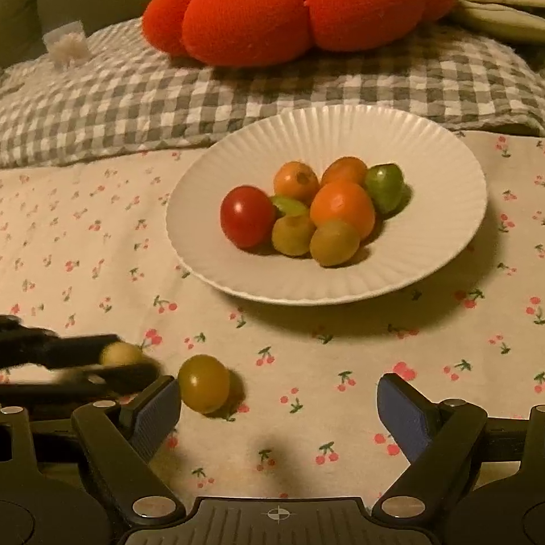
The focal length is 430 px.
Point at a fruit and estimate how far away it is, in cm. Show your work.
Position in the image: (203, 384)
Opposite edges: (198, 354), (211, 413)
Apparent span = √((211 - 198)² + (413 - 354)²) = 60 px
Actual span ≈ 3.2 cm
Distance = focal length · actual span / apparent span = 430 · 3.2 / 60 = 22.9 cm
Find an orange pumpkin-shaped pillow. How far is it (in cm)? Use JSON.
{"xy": [297, 1], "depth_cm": 32.0}
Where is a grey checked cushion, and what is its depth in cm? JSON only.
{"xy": [222, 97], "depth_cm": 39.2}
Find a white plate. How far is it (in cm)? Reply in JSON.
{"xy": [426, 251], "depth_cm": 22.2}
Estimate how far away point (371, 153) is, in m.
0.317
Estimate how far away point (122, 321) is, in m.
0.271
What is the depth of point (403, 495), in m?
0.060
